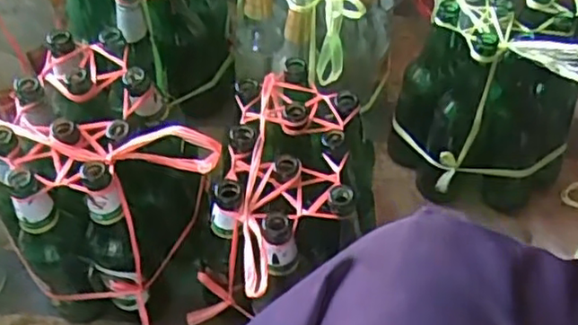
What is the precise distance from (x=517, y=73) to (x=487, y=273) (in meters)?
0.576

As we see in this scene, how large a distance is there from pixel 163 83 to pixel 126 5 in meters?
0.120

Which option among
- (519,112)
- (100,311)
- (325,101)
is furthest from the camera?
(519,112)

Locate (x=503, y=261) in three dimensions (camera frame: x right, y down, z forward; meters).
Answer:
(0.110, 0.051, 0.328)

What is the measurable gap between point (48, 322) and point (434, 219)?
0.607 meters

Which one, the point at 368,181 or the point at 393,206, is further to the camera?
the point at 393,206

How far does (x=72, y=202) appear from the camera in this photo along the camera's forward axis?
694mm

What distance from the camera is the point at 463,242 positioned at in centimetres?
33.4

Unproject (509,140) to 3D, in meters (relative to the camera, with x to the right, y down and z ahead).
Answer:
(0.299, -0.030, 0.863)

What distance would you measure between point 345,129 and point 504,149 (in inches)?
12.01

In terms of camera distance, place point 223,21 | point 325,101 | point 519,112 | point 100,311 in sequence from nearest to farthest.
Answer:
1. point 325,101
2. point 100,311
3. point 519,112
4. point 223,21

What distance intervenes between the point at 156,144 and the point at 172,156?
21mm

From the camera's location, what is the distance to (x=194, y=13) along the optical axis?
2.856 feet

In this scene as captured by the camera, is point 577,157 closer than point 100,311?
No

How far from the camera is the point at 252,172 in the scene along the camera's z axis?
0.643 metres

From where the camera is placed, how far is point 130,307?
0.757m

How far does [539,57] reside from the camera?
0.735 metres

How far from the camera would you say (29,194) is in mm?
612

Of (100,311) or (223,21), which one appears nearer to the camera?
(100,311)

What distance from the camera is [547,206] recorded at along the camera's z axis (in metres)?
0.926

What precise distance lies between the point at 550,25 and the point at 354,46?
0.857 ft

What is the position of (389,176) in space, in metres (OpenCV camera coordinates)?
(0.146, 0.020, 0.935)

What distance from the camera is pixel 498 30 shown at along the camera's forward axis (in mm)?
786
